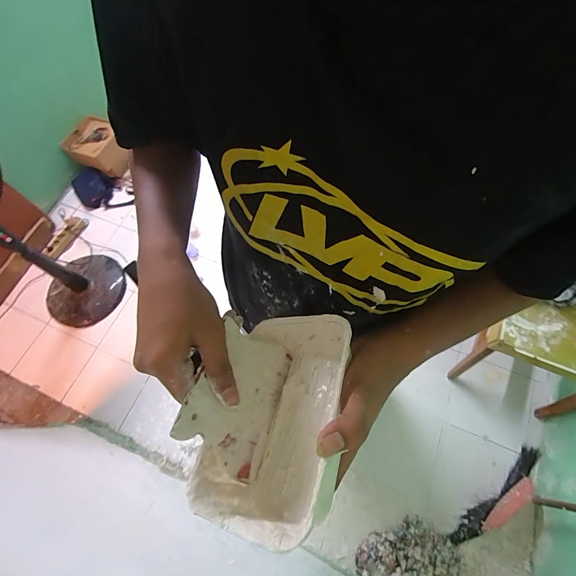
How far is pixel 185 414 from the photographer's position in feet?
0.79

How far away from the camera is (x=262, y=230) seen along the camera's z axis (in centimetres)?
28.8

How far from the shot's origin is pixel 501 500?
3.697ft

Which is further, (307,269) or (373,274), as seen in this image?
(307,269)

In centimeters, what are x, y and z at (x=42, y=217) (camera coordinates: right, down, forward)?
(-131.2, -37.6, 169.5)

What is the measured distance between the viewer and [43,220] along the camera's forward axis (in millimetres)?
1685

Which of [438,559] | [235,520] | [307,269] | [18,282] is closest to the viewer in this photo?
[235,520]

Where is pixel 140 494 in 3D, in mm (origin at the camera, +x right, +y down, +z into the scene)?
(-481, 673, 1031)

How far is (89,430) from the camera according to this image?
1.31m

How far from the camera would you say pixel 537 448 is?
1.22m

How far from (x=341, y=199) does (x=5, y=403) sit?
6.004 feet

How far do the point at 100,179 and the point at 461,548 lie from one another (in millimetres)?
2332

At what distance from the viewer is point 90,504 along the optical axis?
3.148 feet

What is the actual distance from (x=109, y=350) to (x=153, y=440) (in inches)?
18.42

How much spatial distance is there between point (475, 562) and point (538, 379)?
2.375 ft

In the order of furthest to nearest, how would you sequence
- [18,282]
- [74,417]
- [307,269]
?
[18,282], [74,417], [307,269]

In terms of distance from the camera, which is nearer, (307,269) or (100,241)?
(307,269)

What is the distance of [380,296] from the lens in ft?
0.90

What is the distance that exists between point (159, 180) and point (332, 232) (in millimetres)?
190

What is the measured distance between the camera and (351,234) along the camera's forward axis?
24.3 centimetres

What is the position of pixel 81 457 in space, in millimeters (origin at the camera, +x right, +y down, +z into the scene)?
(-701, 574, 1074)

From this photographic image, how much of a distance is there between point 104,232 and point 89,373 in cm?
73.3

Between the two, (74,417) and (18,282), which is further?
(18,282)
